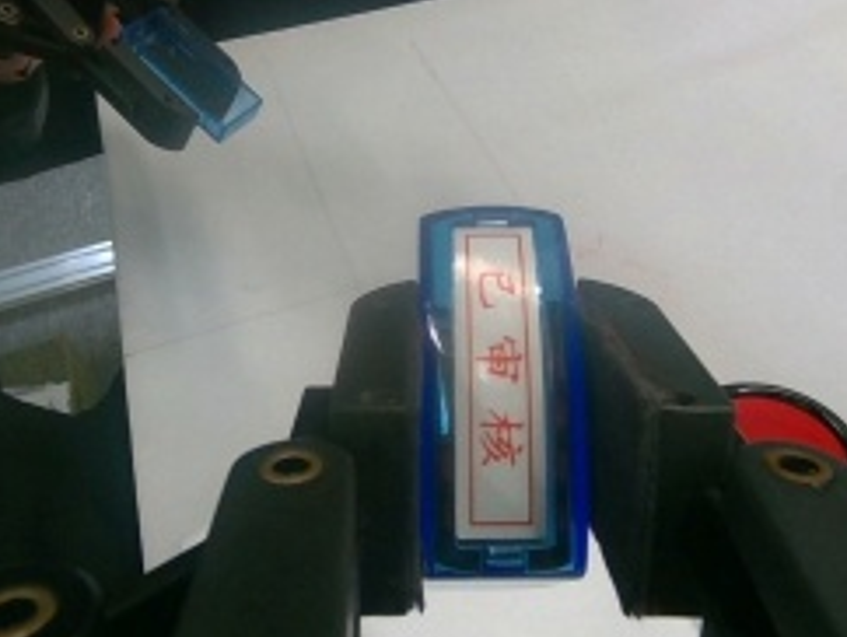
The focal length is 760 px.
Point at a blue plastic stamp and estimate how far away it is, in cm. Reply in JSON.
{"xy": [505, 516], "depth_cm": 8.5}
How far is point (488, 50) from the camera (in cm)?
47.8
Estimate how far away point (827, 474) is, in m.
0.070
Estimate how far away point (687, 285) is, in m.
0.340
